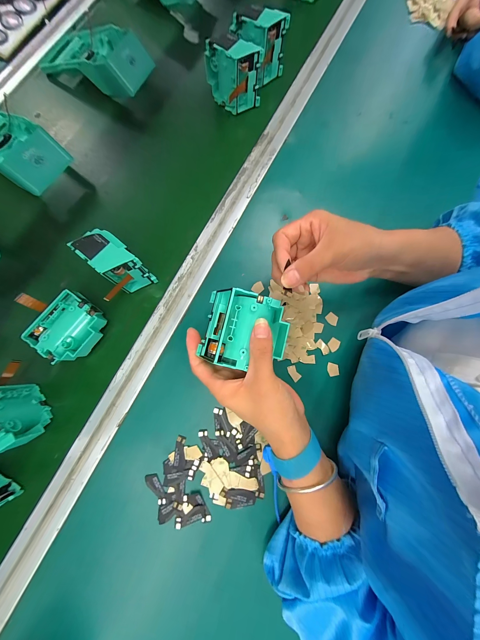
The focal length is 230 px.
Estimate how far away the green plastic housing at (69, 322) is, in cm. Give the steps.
Edges: (90, 303), (43, 357)
Real span ≈ 9.0 cm
Span in pixels = √((90 − 43)² + (357 − 303)²) = 72 px
Depth = focal length × real span / span in pixels = 230 × 9.0 / 72 = 28.8 cm
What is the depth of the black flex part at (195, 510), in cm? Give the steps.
Edges: (174, 524), (211, 515)
Real span ≈ 4.3 cm
Span in pixels = √((211 − 174)² + (524 − 515)²) = 38 px
Depth = focal length × real span / span in pixels = 230 × 4.3 / 38 = 26.0 cm
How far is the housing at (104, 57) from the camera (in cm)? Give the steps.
Edges: (57, 43), (149, 75)
Real span ≈ 15.6 cm
Span in pixels = √((149 − 57)² + (75 − 43)²) = 97 px
Depth = focal length × real span / span in pixels = 230 × 15.6 / 97 = 37.0 cm
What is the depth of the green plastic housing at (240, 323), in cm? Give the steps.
Edges: (208, 322), (286, 342)
Real span ≈ 7.9 cm
Span in pixels = √((286 − 208)² + (342 − 322)²) = 81 px
Depth = focal length × real span / span in pixels = 230 × 7.9 / 81 = 22.4 cm
